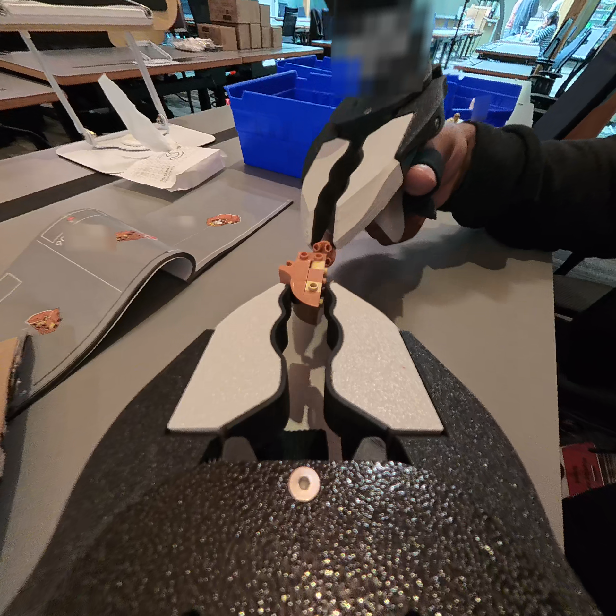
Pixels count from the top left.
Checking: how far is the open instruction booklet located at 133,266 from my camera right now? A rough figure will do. That's 21 cm.
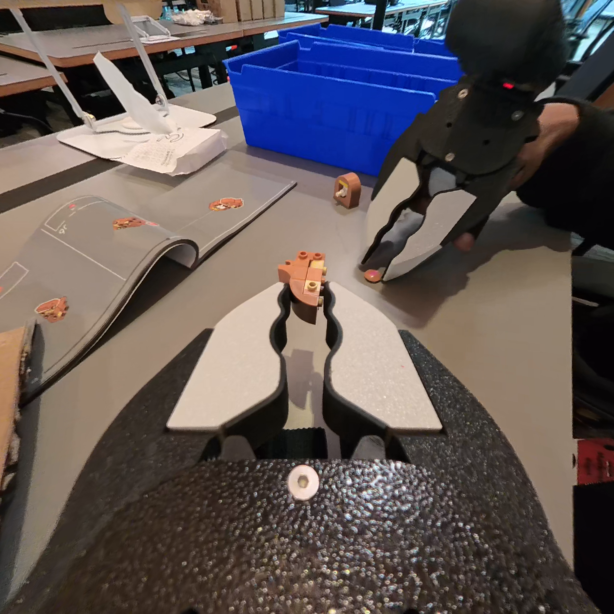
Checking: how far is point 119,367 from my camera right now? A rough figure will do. That's 19 cm.
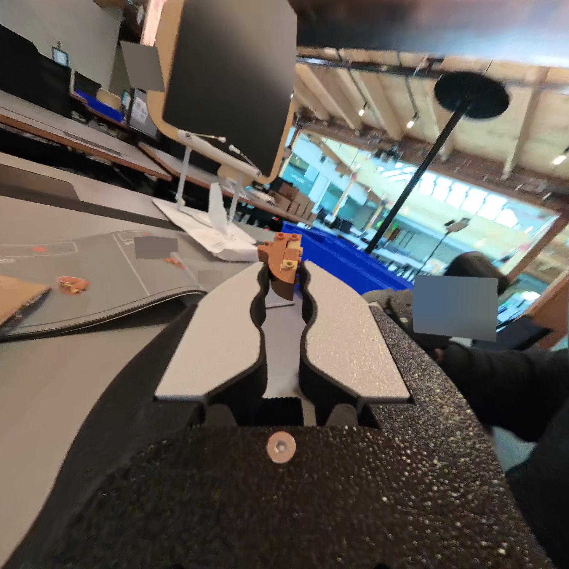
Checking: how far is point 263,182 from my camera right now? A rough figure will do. That's 67 cm.
